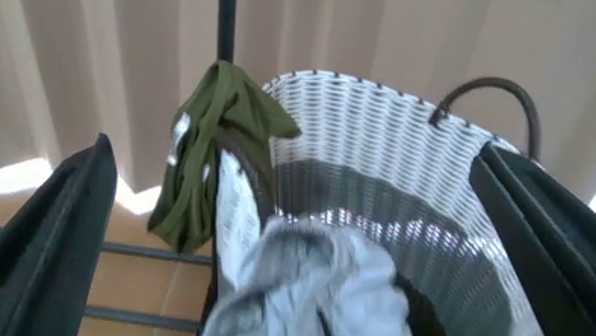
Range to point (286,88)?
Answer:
~724 millimetres
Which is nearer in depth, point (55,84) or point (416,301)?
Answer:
point (416,301)
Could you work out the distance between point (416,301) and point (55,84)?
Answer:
~750 millimetres
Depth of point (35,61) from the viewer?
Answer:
~867 millimetres
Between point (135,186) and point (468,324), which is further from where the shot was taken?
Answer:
point (135,186)
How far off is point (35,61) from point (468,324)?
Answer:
~831 millimetres
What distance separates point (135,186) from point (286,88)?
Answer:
~471 millimetres
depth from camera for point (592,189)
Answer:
~919 millimetres
